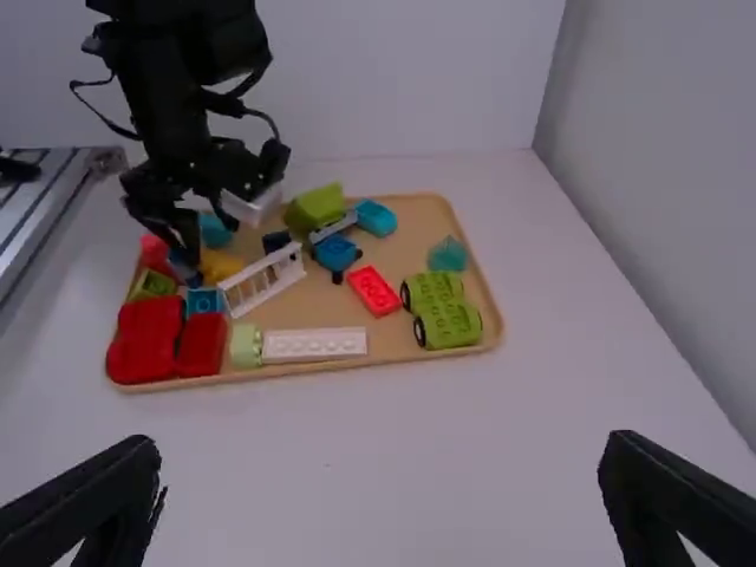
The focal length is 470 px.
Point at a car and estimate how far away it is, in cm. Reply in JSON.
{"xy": [423, 288], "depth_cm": 47.3}
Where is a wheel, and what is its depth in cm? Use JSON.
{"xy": [418, 327], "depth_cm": 44.6}
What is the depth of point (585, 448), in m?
0.377
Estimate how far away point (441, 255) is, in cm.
52.7
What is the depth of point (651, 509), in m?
0.079
